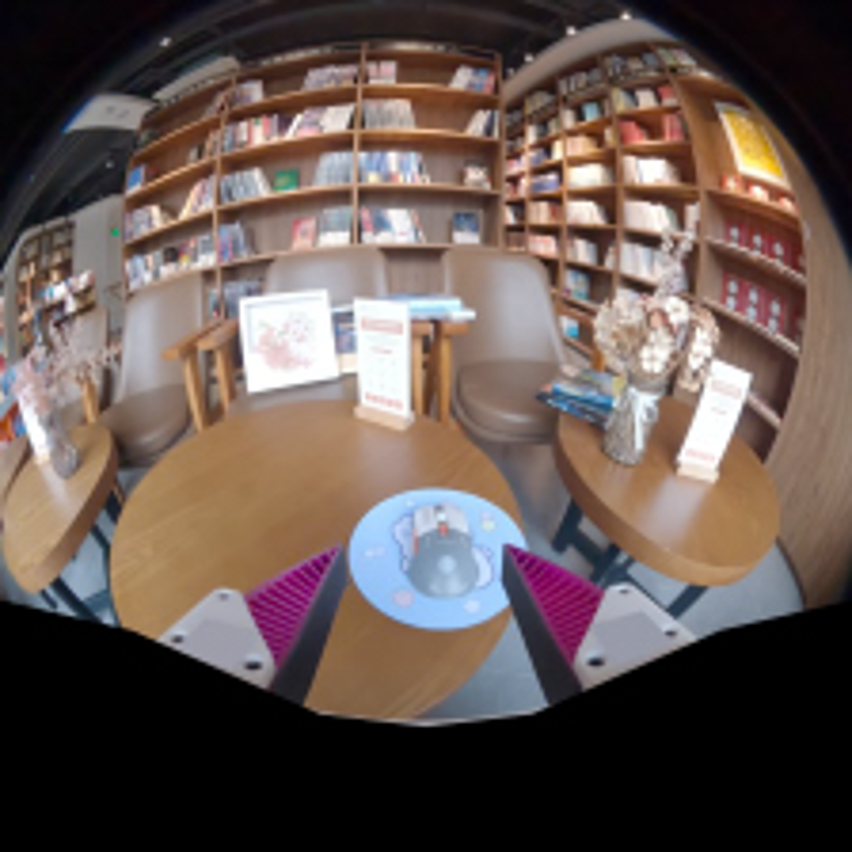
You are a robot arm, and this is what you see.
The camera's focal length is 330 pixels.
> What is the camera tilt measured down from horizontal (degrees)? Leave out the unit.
31
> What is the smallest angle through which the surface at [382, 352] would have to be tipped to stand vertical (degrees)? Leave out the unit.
1
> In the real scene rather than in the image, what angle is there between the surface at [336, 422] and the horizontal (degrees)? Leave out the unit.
0
